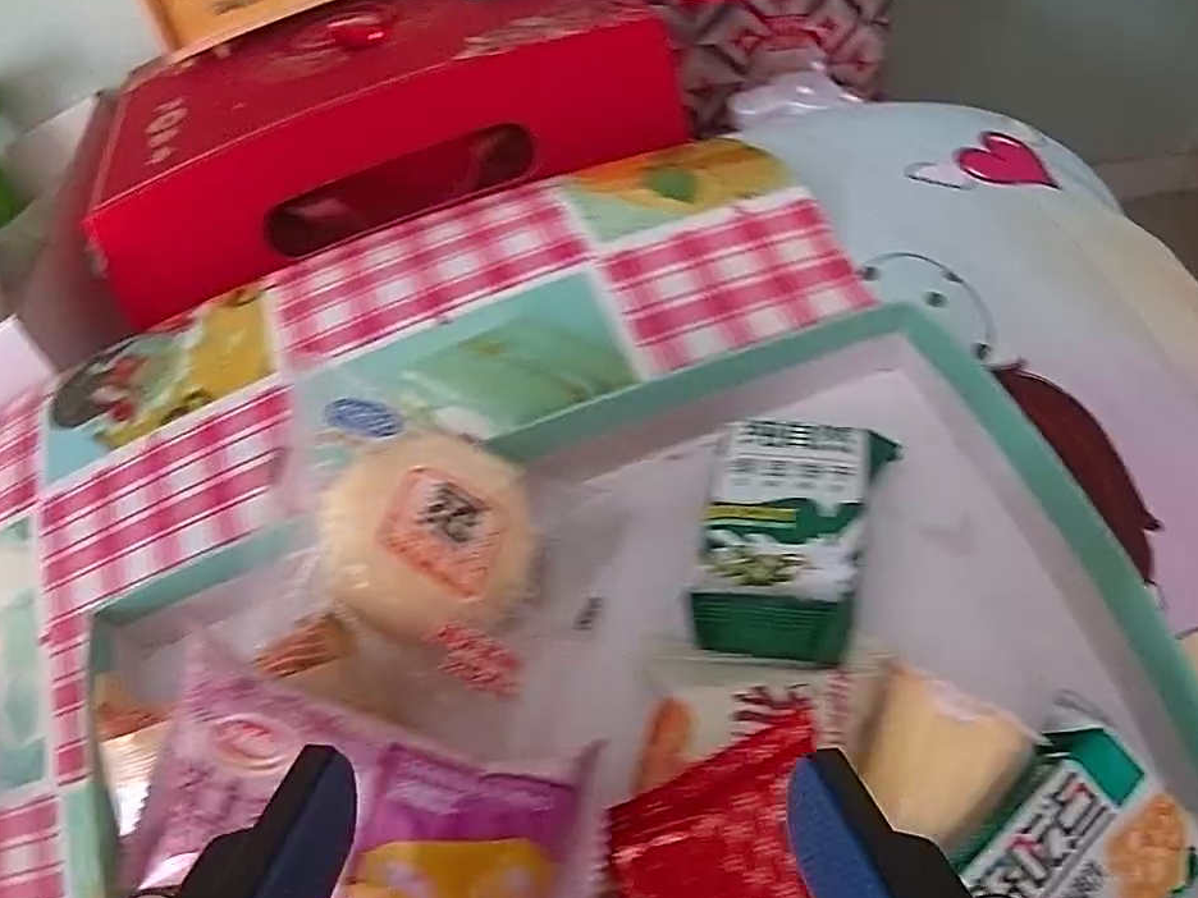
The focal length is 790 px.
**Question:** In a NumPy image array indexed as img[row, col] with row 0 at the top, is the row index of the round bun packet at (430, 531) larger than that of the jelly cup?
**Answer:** No.

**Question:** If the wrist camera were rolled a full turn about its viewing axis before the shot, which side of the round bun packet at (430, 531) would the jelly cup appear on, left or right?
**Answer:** Right.

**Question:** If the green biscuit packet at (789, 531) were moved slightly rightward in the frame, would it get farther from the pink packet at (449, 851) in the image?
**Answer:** Yes.

